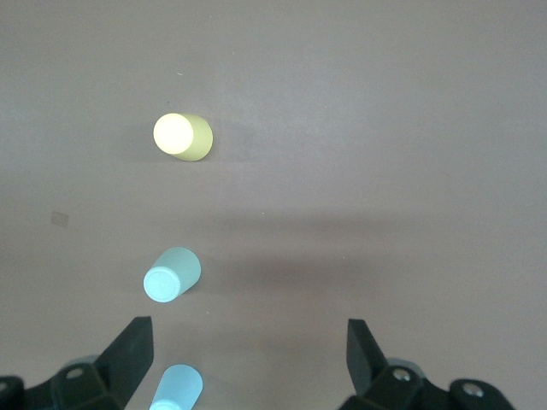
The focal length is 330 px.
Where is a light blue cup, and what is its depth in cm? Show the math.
Position in the image: (175, 272)
Opposite edges: (150, 297), (193, 253)
Apparent span = √((193 − 150)² + (297 − 253)²) = 62 px
True span ≈ 9.8 cm
Distance from the camera = focal length × true span ÷ apparent span = 330 × 9.8 ÷ 62 = 52.2 cm
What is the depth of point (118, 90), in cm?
53.6
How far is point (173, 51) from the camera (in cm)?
52.5
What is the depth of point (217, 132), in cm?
53.9
